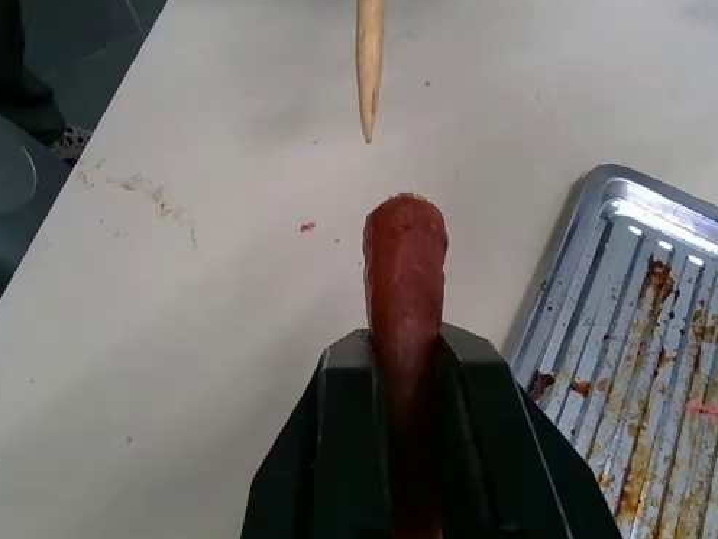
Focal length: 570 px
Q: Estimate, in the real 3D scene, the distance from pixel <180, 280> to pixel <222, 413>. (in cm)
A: 4.8
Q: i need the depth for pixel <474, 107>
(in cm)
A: 24.2
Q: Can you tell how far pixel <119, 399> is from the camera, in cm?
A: 16.8
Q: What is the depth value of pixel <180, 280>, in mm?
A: 190
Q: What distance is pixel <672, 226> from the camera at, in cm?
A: 21.8
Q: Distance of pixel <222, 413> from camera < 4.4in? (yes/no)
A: no
